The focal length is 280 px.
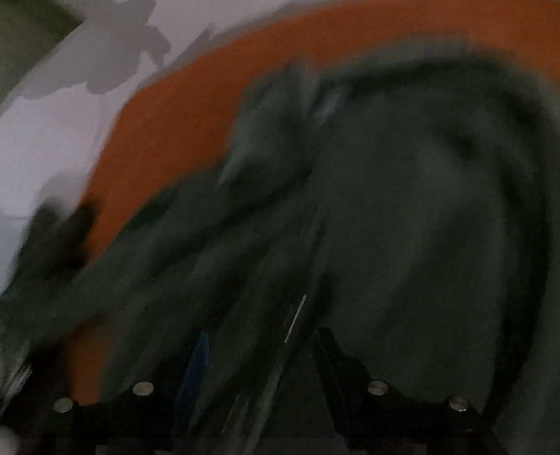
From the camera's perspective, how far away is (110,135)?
2.672ft

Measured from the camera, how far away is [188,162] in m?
0.41

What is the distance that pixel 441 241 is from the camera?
18.3 cm

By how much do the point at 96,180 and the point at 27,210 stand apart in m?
0.25

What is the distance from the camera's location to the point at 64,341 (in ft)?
1.23

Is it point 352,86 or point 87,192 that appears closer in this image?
point 352,86

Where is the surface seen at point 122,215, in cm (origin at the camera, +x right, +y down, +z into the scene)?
(-29.5, -3.0, 47.4)

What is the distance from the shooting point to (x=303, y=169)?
25.3 cm

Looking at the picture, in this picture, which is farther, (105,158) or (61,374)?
(105,158)

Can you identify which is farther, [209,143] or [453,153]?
[209,143]

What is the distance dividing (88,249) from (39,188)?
1.215 feet

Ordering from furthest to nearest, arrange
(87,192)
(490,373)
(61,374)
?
1. (87,192)
2. (61,374)
3. (490,373)

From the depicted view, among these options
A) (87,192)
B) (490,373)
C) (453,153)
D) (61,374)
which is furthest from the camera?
(87,192)

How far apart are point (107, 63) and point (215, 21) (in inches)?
16.47

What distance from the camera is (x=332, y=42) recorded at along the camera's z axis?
389mm

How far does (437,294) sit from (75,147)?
98.6 cm

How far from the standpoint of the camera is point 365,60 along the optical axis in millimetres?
261

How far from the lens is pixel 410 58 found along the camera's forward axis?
0.784 ft

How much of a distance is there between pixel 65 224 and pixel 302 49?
0.63 meters

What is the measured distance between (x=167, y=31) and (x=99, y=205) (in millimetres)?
613

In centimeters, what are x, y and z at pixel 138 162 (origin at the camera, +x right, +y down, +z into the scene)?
(-29.7, -14.5, 53.6)

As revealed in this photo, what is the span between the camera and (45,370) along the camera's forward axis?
1.112ft

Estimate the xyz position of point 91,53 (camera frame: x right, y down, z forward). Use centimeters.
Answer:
(-62.8, -63.3, 66.8)
